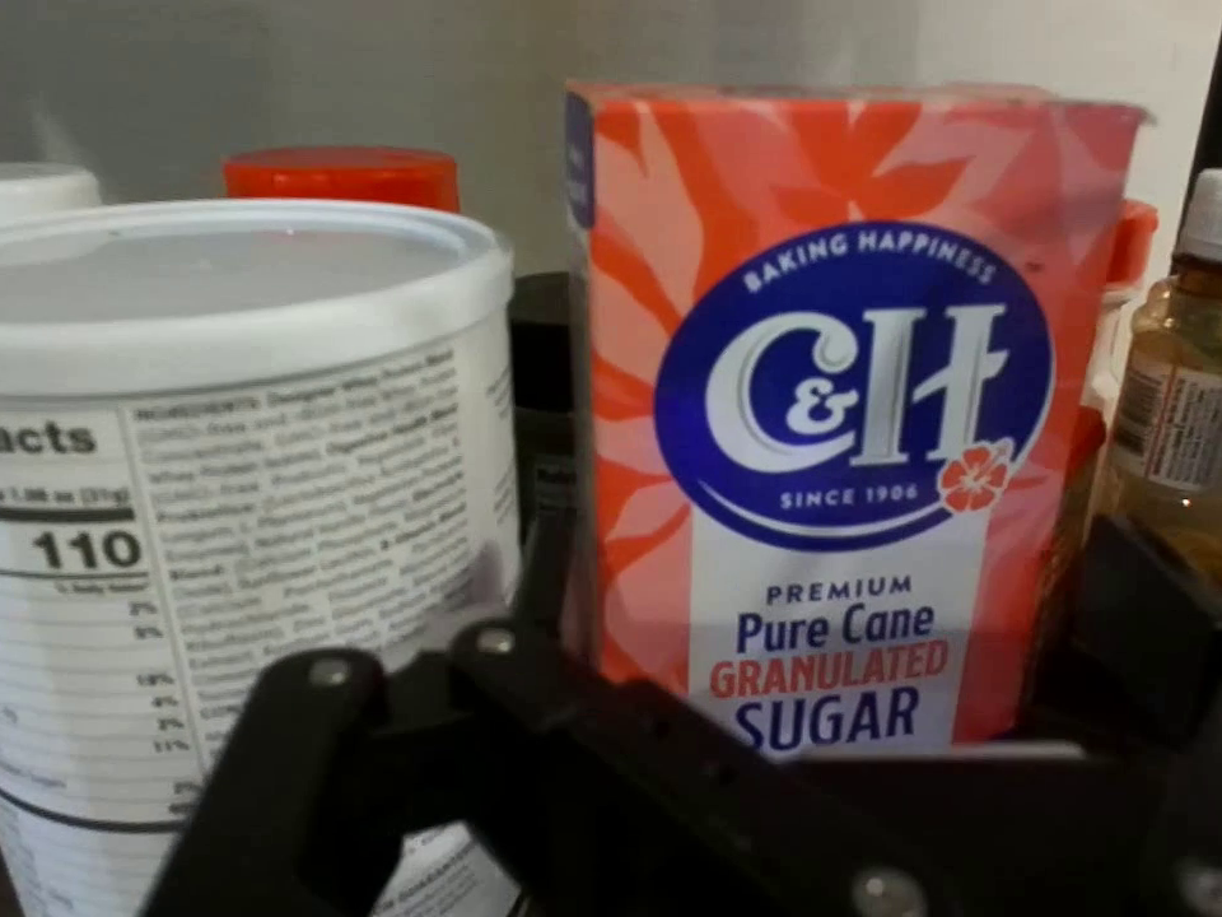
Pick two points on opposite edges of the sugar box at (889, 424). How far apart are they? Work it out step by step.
Physical size: about 9.4 cm
Endpoints: (585, 419), (1067, 427)
Size in pixels = sqrt((1067 - 585)^2 + (427 - 419)^2) = 482 px
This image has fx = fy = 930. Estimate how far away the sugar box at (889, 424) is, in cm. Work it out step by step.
Distance from the camera = focal length * physical size / size in pixels = 930 * 9.4 / 482 = 18.1 cm
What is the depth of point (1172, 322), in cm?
25.0
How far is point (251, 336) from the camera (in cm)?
11.5
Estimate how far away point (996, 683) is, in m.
0.207
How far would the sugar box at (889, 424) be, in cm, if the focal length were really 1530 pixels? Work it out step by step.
Distance from the camera = focal length * physical size / size in pixels = 1530 * 9.4 / 482 = 29.8 cm
